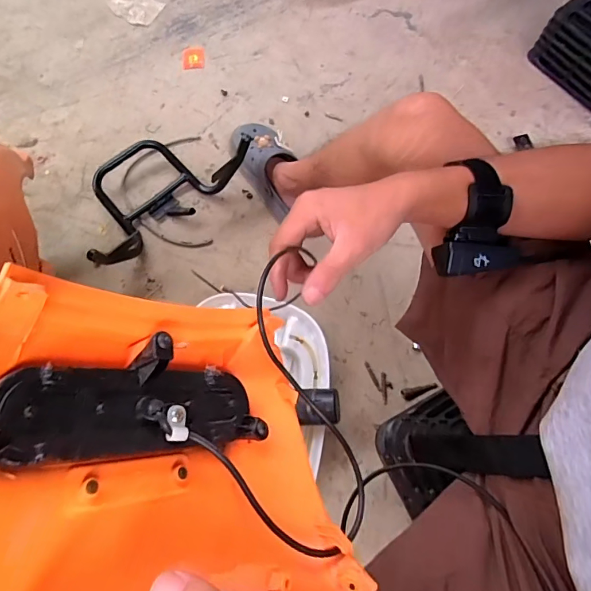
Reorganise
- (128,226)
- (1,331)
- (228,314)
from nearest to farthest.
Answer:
(1,331), (228,314), (128,226)

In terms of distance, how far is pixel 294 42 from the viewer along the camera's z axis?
3.112ft

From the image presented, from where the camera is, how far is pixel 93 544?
0.21m

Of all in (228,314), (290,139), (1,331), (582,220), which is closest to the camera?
(1,331)

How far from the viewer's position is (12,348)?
0.683ft

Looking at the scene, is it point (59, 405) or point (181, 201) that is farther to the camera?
point (181, 201)

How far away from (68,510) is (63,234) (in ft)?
2.27

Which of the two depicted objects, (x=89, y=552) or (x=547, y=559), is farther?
(x=547, y=559)

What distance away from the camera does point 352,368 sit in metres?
0.74

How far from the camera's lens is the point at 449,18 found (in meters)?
1.03

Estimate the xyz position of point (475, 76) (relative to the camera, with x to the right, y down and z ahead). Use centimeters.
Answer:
(44.4, -54.6, 97.8)

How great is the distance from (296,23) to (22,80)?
681mm

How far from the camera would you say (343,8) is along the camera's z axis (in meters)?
1.01

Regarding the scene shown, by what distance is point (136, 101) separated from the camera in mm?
870

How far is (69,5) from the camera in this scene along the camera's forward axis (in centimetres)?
93.5

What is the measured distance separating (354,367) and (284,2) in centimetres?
94.3

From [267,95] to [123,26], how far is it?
42.4 centimetres

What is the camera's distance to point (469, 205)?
35.2 centimetres

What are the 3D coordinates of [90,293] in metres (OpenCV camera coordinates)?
(-0.114, -0.002, 0.223)

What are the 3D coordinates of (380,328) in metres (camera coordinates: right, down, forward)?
(0.149, 0.052, 0.766)

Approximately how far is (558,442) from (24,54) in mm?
1224

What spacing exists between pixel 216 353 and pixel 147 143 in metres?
0.64

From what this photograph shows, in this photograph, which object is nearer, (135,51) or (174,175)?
(174,175)
